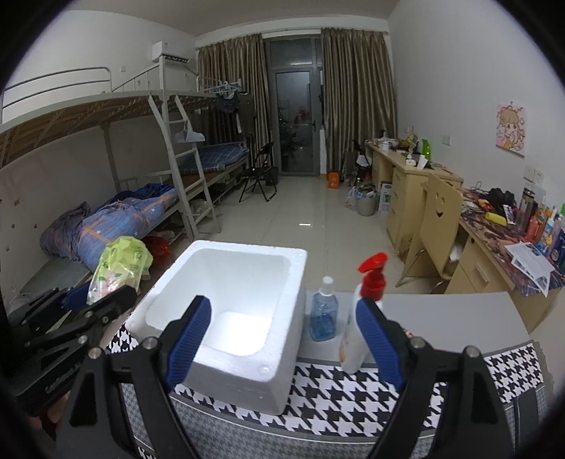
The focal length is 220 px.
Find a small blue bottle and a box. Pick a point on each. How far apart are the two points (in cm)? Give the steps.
Small blue bottle: at (322, 318), depth ≈ 30.7 cm
Box: at (225, 247), depth ≈ 29.8 cm
Gap across the image ≈ 17.6 cm
Depth gap = 30.7 - 29.8 = 0.9 cm
Straight-line distance = √(gap across the image² + depth gap²) = √(17.6² + 0.9²) = 17.6 cm
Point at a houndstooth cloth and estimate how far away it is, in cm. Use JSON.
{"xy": [353, 391], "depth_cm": 24.9}
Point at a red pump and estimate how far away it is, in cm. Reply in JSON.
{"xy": [372, 286], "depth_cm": 21.2}
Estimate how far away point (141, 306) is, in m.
0.204
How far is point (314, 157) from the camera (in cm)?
358.3
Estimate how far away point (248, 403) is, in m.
0.202
